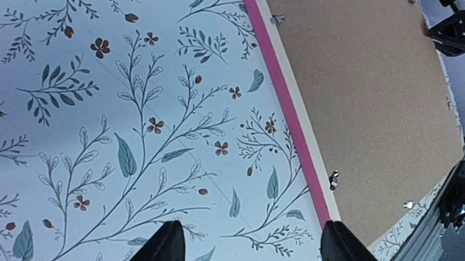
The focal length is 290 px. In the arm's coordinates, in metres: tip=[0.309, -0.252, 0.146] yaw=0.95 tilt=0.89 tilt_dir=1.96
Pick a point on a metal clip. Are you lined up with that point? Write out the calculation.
Metal clip: pixel (334, 174)
Spot straight below the gripper: (155, 196)
Offset right in the picture ≈ 0.185 m
Offset up in the picture ≈ 0.015 m
Picture right, in the arm's axes = (cos(yaw), sin(yaw)) = (cos(0.95), sin(0.95)) = (0.582, 0.813)
Picture up, in the arm's axes = (-sin(yaw), cos(yaw)) = (-0.813, 0.582)
Move = offset right × picture right + offset up × picture up = 0.185 × (0.582, 0.813) + 0.015 × (-0.813, 0.582) = (0.095, 0.159) m
Target = tip + move = (0.309, -0.252) + (0.095, 0.159) = (0.404, -0.093) m
Distance to move = √(0.095² + 0.159²) = 0.185 m
Lined up (within 0.02 m)? 0.185 ≥ 0.02, so no
